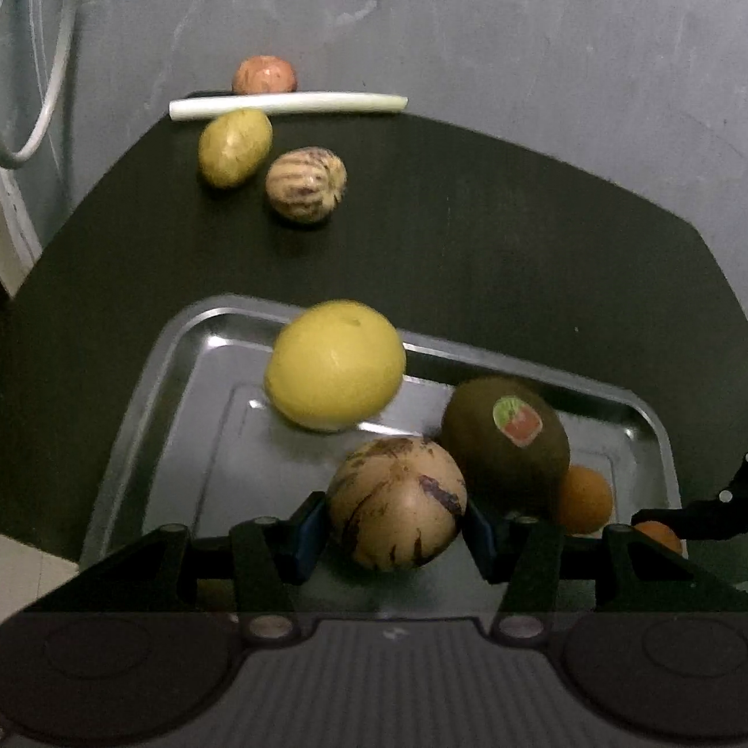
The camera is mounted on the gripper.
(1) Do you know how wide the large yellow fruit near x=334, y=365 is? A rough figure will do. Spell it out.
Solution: fifty-nine millimetres
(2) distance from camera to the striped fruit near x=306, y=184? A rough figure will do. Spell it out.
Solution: two hundred thirty-nine millimetres
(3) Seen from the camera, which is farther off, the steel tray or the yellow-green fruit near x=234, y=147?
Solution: the yellow-green fruit
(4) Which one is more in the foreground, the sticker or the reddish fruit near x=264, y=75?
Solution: the sticker
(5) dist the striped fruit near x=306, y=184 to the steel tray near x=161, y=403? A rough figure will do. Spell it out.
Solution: one hundred fifty-eight millimetres
